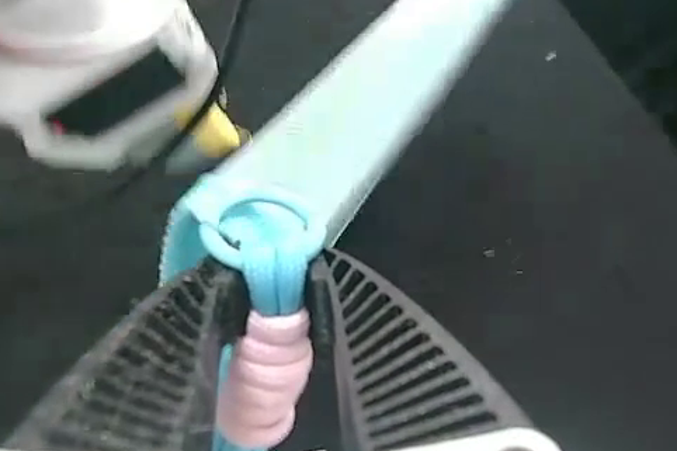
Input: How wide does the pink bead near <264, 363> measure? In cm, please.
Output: 1.6 cm.
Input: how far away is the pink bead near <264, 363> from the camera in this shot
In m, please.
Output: 0.121 m.
